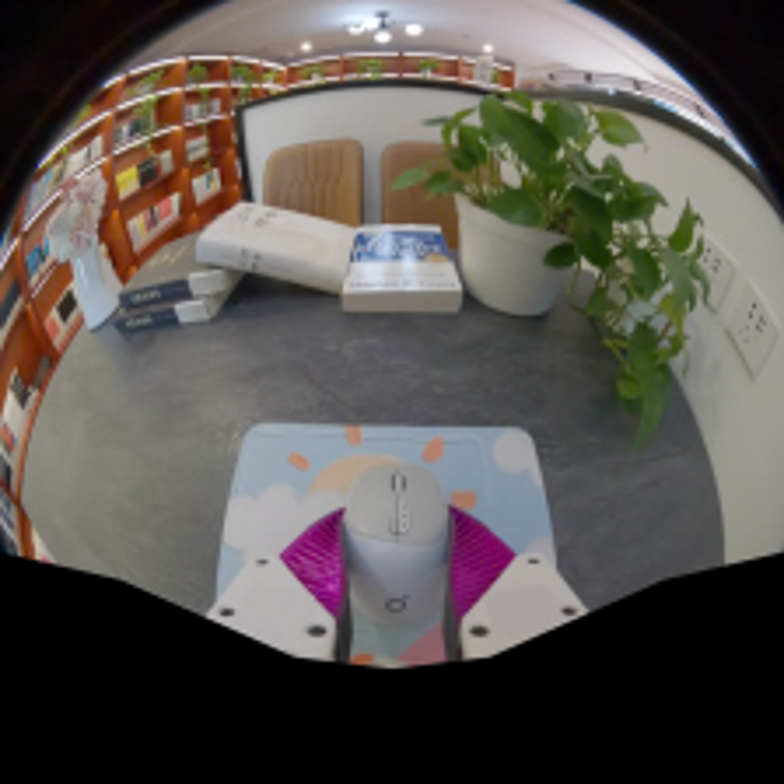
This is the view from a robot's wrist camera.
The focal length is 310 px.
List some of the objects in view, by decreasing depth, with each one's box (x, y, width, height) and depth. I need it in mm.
wooden chair: [262, 140, 102, 88]; 969 mm
wooden chair: [382, 140, 76, 108]; 802 mm
thick white book: [340, 224, 122, 88]; 368 mm
thick white book: [196, 203, 161, 91]; 355 mm
gray book: [119, 231, 123, 81]; 336 mm
blue mouse pad: [217, 424, 339, 241]; 226 mm

